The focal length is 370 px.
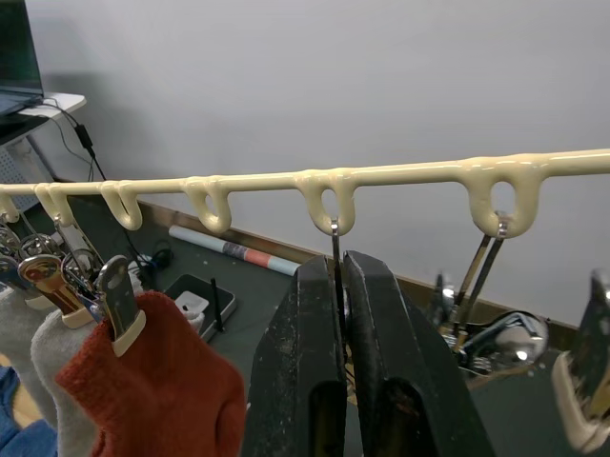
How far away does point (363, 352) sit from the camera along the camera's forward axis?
0.068 metres

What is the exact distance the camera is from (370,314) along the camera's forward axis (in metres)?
0.071

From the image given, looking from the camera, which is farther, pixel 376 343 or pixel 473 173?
pixel 473 173

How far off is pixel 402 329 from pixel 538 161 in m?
0.064

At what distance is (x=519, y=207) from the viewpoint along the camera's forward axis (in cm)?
10.3

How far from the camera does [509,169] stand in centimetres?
9.8

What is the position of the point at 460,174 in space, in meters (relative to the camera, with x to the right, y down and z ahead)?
(0.043, -0.014, 0.102)

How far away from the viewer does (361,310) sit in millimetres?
74

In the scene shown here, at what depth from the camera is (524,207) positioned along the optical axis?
0.335ft

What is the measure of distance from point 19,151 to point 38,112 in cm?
11.1

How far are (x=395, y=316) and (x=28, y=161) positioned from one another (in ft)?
3.846

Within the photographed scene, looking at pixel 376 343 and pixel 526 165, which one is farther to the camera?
pixel 526 165

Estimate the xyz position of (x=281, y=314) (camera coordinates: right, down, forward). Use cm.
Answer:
(-0.5, 1.8, 7.5)

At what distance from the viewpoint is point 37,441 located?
11.13 inches

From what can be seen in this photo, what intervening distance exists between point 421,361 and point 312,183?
64mm

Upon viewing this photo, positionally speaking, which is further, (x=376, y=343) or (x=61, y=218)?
(x=61, y=218)

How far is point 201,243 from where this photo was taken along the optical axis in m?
1.330

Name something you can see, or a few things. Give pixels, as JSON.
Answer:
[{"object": "metal clip", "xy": [336, 251]}]
